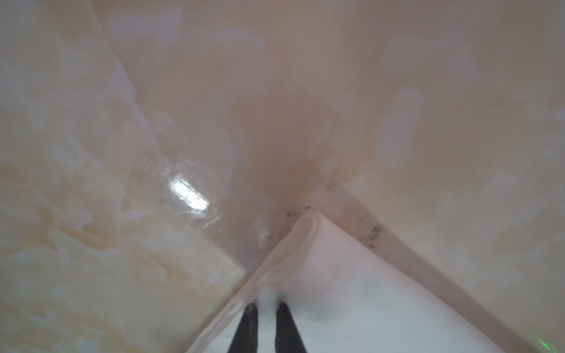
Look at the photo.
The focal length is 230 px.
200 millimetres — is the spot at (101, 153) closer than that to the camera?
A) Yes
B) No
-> A)
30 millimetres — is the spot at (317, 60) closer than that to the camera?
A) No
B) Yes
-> A)
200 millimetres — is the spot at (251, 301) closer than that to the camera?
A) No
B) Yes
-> B)
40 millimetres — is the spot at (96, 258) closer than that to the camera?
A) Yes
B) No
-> B)
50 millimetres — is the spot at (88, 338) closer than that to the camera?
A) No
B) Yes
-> A)
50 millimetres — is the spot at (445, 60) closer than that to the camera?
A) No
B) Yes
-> A)
